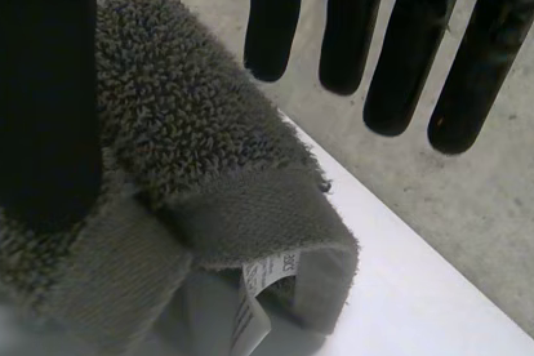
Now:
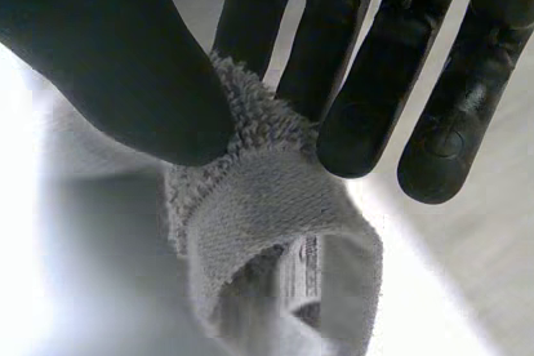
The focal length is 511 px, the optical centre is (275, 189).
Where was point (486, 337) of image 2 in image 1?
[483, 298]
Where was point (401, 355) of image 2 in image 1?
[412, 349]
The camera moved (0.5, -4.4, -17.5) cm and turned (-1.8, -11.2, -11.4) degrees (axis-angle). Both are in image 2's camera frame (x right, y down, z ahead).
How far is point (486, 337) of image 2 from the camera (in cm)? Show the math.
In image 1: (483, 298)
Lens distortion: small
Without the rotation = (483, 298) rotated by (1.8, 11.2, 11.4) degrees = (580, 345)
Disparity in x = 580 − 486 = 94 px
Pixels from centre = 580 − 275 = 305 px
Depth = (focal length × move right − pixels from centre × move ahead) ÷ disparity = (511 × 0.5 − 305 × (-17.5)) ÷ 94 = (255.5 − (-5337.5)) ÷ 94 = 5593 ÷ 94 = 59.5 cm
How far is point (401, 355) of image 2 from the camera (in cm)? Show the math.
In image 1: (412, 349)
Lens distortion: small
Without the rotation = (412, 349) rotated by (1.8, 11.2, 11.4) degrees = (488, 377)
Disparity in x = 488 − 401 = 87 px
Pixels from centre = 488 − 275 = 213 px
Depth = (focal length × move right − pixels from centre × move ahead) ÷ disparity = (511 × 0.5 − 213 × (-17.5)) ÷ 87 = (255.5 − (-3727.5)) ÷ 87 = 3983 ÷ 87 = 45.8 cm
